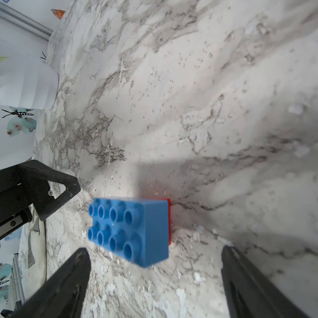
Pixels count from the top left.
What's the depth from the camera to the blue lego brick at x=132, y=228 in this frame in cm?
About 10.8 centimetres from the camera.
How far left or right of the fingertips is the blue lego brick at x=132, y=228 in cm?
I'd say 1.2 centimetres to the left.
